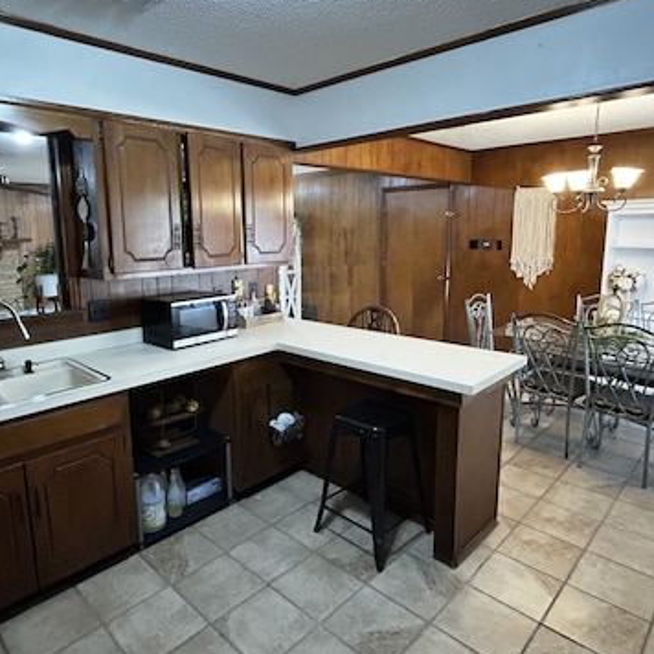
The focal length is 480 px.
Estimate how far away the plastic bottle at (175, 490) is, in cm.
246.1
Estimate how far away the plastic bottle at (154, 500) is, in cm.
234.6
